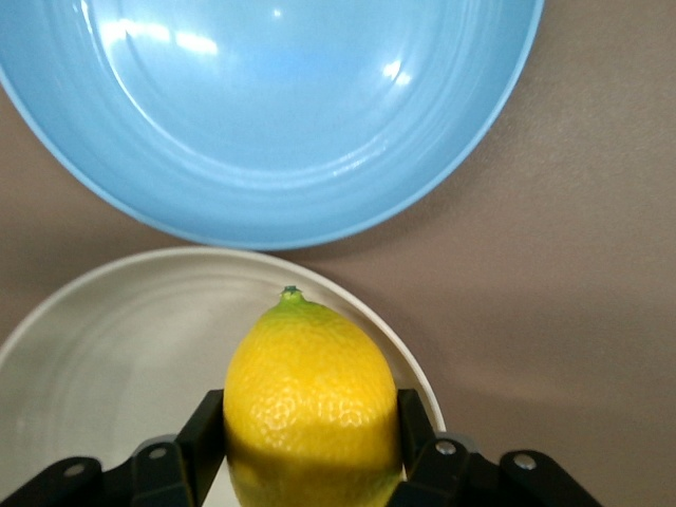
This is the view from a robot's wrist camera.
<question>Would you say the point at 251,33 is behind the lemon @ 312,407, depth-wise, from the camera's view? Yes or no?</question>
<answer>Yes</answer>
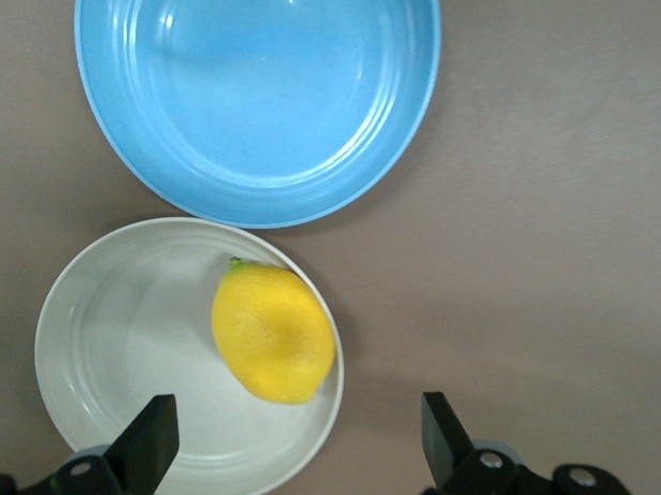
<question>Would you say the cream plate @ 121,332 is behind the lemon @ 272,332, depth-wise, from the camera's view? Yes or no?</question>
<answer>Yes</answer>
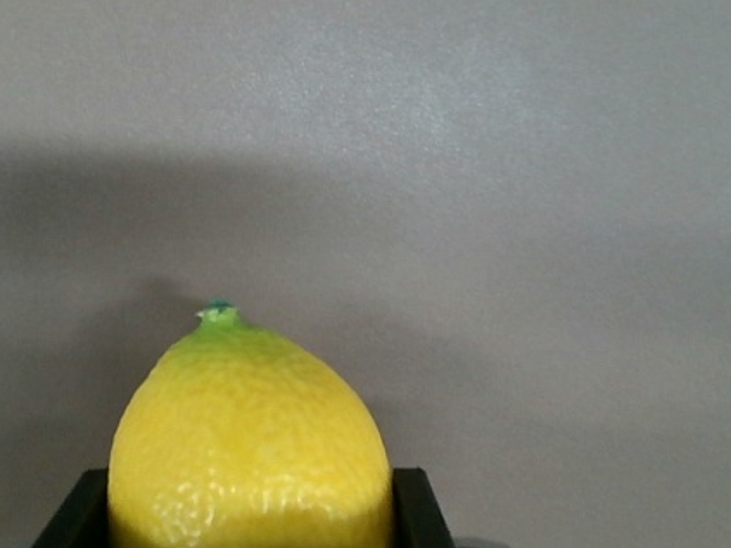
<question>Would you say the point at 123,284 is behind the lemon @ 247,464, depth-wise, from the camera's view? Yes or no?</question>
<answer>Yes</answer>
